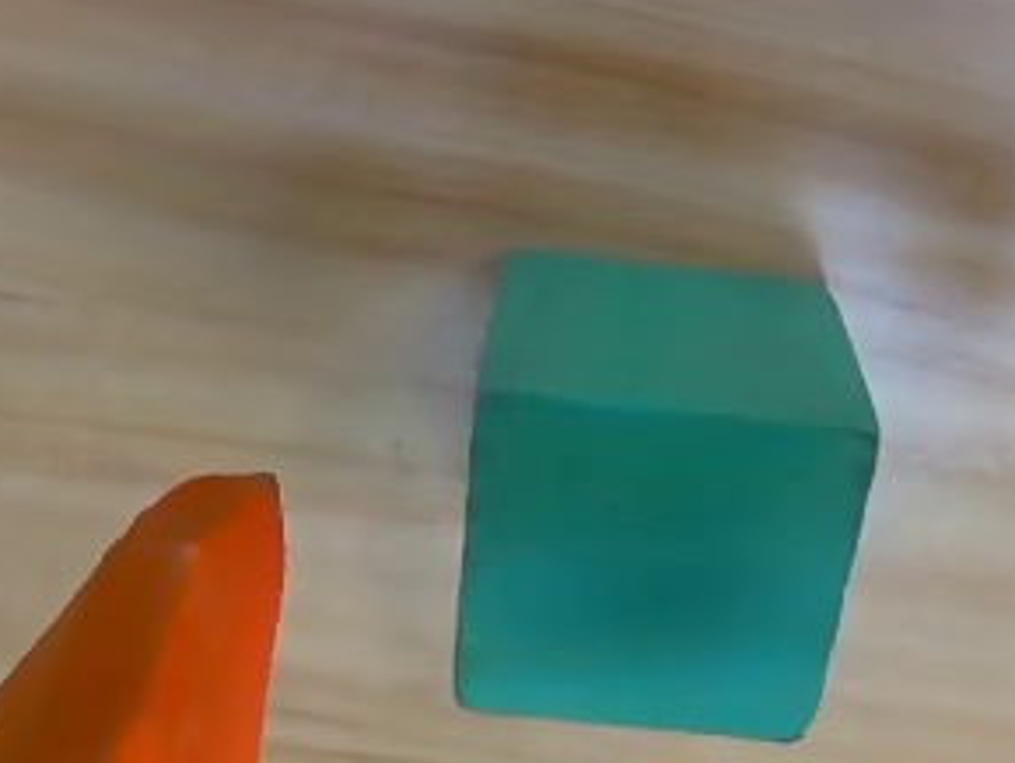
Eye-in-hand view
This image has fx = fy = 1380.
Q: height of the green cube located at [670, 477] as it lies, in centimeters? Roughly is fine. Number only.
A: 4
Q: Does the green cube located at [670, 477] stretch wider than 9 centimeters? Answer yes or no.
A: No
